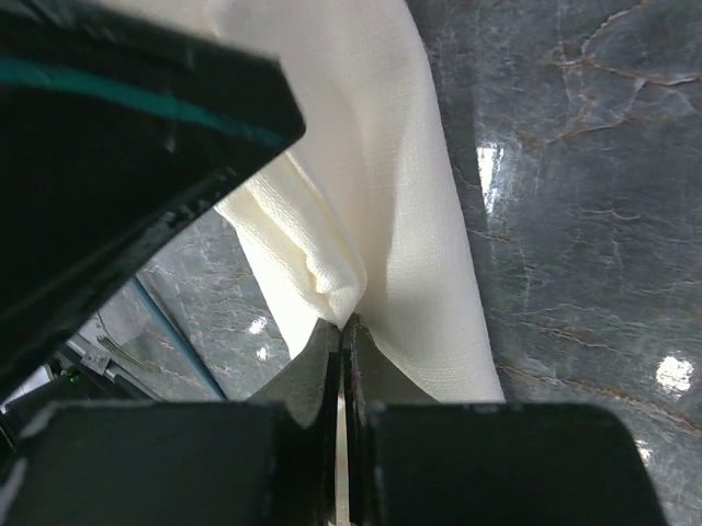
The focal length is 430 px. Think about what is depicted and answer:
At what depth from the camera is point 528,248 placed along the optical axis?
12.5cm

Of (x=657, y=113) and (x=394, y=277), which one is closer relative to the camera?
(x=657, y=113)

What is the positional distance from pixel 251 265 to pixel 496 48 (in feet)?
0.451

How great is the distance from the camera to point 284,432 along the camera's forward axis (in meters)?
0.039

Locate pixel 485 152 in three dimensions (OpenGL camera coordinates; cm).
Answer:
(3.9, 3.2, -12.2)

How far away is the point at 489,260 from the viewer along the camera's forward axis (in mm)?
133

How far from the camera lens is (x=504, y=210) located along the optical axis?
0.125 m

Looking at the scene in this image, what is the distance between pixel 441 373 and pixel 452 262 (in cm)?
3.9

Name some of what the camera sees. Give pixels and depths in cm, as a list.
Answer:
- napkin (407, 196): 12.2 cm

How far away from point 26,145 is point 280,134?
30 mm

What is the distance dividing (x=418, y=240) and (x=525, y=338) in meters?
0.048

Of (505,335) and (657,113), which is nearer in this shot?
(657,113)

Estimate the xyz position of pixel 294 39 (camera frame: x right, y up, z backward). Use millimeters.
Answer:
(-16, 65, -124)

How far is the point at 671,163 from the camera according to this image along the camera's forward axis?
0.321 feet

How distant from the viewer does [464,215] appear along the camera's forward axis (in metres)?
0.133

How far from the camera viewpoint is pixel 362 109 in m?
0.121

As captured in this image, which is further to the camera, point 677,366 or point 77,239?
point 677,366

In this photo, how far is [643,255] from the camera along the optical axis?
0.108 meters
